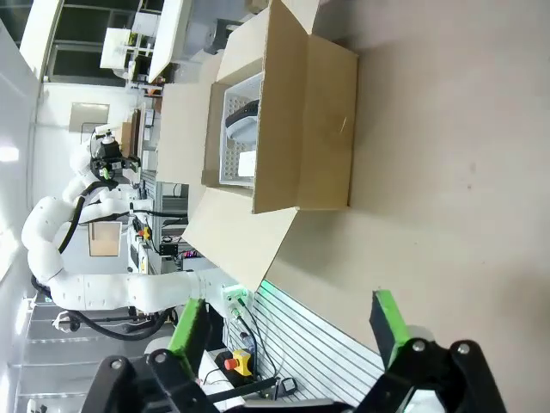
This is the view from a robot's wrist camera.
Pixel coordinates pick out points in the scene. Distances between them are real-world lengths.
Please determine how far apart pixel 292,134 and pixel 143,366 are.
Best guess: 33 centimetres.
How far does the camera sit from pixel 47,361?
It's about 309 centimetres away.
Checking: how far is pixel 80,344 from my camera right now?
About 368 centimetres.
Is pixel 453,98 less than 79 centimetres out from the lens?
Yes.
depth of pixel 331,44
Maybe 41 centimetres.
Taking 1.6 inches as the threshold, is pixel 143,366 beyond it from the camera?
Yes.
